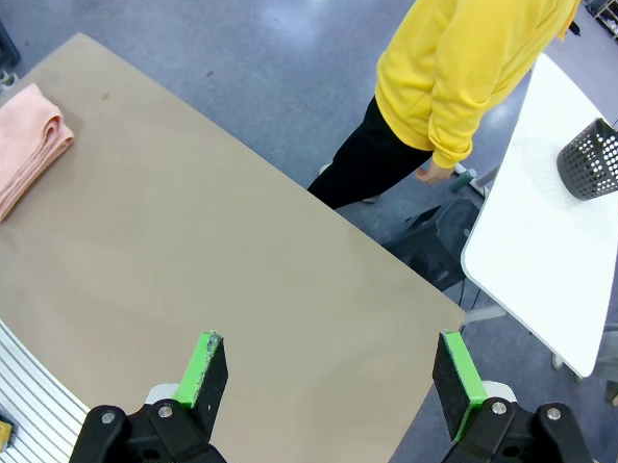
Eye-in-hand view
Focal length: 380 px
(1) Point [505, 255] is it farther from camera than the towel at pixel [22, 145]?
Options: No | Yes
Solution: Yes
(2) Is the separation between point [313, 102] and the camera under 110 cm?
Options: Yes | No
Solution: No
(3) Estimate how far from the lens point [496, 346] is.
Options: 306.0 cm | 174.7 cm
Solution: 174.7 cm
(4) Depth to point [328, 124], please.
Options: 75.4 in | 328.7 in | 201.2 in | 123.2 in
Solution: 75.4 in
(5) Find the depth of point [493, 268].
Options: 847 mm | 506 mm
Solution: 847 mm
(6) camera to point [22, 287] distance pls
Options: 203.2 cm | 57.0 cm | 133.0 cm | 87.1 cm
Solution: 57.0 cm
